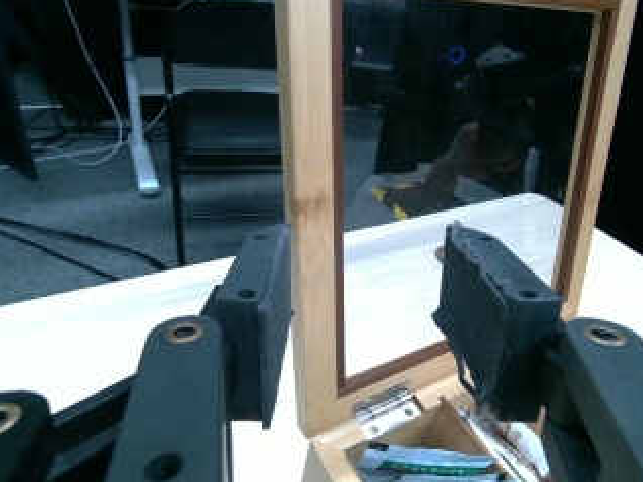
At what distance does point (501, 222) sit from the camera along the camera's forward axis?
26.3 centimetres

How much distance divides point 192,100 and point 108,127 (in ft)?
3.005

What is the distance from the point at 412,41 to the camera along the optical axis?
19.0 cm

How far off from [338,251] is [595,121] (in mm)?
192

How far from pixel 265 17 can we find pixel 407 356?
3.168ft

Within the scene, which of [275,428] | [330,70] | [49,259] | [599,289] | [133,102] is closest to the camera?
[330,70]

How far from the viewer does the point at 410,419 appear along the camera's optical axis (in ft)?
0.780

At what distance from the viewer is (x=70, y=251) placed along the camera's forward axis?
1.344 m

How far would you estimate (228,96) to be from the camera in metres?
1.377

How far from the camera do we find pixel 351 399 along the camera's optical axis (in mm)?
230

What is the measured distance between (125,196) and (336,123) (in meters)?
1.614

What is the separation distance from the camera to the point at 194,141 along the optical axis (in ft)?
3.719

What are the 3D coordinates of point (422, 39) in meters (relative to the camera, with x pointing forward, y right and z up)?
(0.193, 0.044, 0.089)

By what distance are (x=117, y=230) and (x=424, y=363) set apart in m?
1.407

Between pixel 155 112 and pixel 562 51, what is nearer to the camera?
pixel 562 51

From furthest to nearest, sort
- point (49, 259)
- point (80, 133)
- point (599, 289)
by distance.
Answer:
point (80, 133) → point (49, 259) → point (599, 289)

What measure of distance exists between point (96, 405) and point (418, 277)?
19.1cm

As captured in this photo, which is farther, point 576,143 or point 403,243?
point 576,143

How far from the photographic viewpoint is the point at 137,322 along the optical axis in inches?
14.19

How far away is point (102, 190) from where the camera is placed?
5.355ft

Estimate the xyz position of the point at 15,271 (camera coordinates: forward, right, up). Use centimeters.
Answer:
(124.6, -85.6, -8.5)

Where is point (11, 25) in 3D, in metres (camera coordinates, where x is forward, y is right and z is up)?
(1.660, -1.158, 0.805)

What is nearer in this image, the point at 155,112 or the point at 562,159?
the point at 562,159
